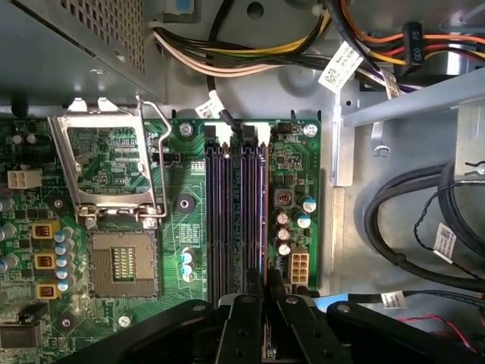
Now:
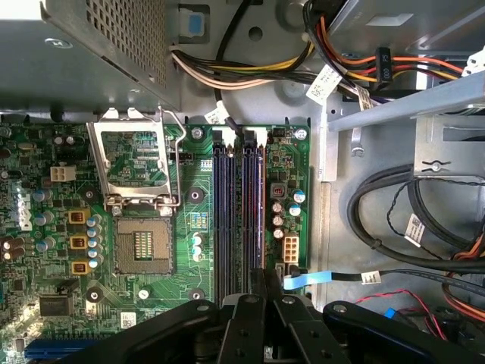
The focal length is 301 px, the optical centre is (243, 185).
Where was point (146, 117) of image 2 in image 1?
[122, 110]
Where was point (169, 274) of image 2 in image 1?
[154, 297]
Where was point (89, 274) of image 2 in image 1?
[58, 299]
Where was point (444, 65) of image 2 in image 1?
[484, 44]
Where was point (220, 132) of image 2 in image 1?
[213, 128]
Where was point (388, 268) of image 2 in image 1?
[413, 288]
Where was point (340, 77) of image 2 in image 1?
[361, 59]
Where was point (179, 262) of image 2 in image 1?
[167, 283]
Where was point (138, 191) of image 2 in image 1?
[115, 199]
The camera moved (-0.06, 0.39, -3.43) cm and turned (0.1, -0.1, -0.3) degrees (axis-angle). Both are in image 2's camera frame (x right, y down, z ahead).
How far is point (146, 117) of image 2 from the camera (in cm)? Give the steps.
Match in image 1: (122, 110)
Lens distortion: small
Without the rotation = (122, 110) rotated by (-0.1, 0.1, 0.3) degrees = (123, 110)
Parallax in x = 123 - 146 = -23 px
Pixels from centre = 123 - 243 = -120 px
Depth = (focal length · move right - pixels from centre · move ahead) / parallax = (301 · (-0.06) - (-120) · (-3.43)) / (-23) = (-18.06 - 411.6) / (-23) = -429.66 / (-23) = 18.7 cm
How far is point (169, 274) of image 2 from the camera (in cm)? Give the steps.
Match in image 1: (154, 297)
Lens distortion: small
Without the rotation = (154, 297) rotated by (-0.1, 0.1, 0.3) degrees = (154, 297)
Parallax in y = 297 - 274 = 23 px
Pixels from centre = 297 - 185 = 112 px
Depth = (focal length · move down - pixels from centre · move ahead) / parallax = (301 · 0.39 - 112 · (-3.43)) / 23 = (117.39 - (-384.16)) / 23 = 501.55 / 23 = 21.8 cm
